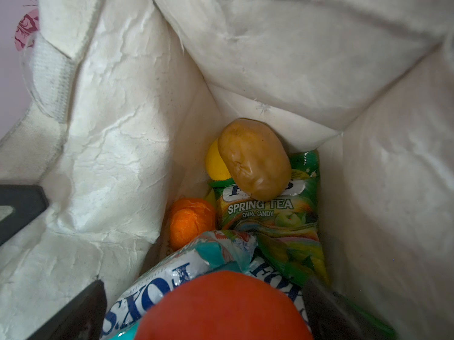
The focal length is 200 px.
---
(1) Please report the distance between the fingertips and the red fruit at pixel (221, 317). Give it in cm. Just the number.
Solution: 2.0
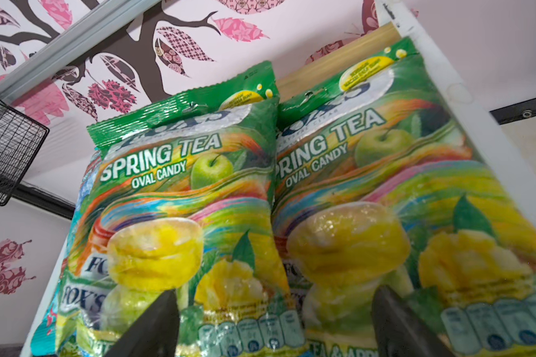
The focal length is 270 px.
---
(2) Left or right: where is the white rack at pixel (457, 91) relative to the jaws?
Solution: right
